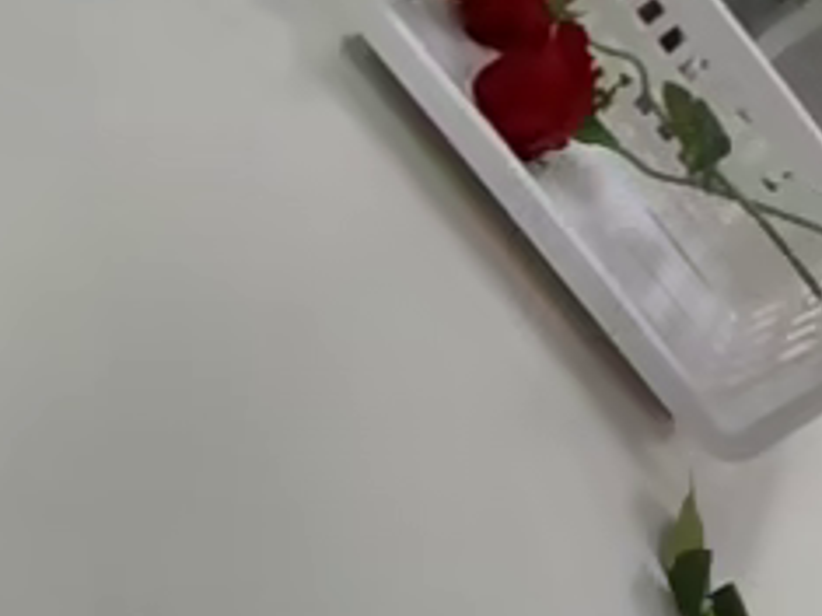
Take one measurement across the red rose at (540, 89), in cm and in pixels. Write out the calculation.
Physical size ≈ 6.0 cm
Edge pixels: (521, 52), (567, 142)
Apparent size = √((567 − 521)² + (142 − 52)²) = 101 px
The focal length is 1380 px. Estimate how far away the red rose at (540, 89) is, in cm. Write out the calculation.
Depth = focal length × physical size / apparent size = 1380 × 6.0 / 101 = 82.0 cm
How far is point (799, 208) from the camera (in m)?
0.989
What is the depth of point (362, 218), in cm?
70.7
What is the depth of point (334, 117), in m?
0.737
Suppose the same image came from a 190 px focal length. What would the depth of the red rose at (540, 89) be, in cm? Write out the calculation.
Depth = focal length × physical size / apparent size = 190 × 6.0 / 101 = 11.3 cm
